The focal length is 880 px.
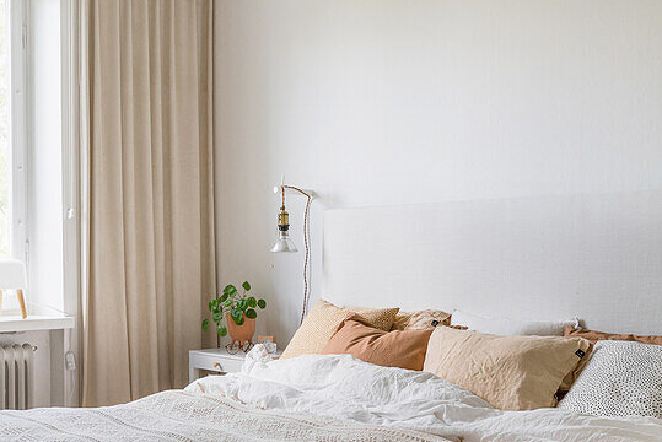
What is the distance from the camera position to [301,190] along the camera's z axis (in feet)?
13.8

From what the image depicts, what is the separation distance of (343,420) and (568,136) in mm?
1353

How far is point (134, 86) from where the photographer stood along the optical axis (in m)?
4.36

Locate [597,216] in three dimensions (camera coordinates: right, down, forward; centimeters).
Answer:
(87, -1, 304)

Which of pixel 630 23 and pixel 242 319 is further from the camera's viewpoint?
pixel 242 319

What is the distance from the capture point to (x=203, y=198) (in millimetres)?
4636

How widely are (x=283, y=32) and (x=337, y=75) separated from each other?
465mm

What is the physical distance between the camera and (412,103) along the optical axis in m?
3.75

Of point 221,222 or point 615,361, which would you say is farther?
point 221,222

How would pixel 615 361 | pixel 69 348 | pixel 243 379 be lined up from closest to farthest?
pixel 615 361 → pixel 243 379 → pixel 69 348

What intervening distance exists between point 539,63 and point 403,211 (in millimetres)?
756

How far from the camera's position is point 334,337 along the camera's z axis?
328cm

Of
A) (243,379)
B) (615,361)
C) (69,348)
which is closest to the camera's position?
(615,361)

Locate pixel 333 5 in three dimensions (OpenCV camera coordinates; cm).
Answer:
(0, -97, 415)

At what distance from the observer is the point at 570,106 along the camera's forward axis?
3232 mm

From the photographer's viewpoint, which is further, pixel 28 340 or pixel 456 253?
pixel 28 340

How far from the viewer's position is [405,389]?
2650 mm

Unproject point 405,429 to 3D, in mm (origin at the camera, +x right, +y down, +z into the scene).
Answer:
(203, 568, 2392)

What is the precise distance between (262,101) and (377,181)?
912 mm

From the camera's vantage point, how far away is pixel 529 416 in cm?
239

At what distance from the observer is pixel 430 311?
11.1 feet

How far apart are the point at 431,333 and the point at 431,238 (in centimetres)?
53

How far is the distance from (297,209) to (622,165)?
1.62 meters
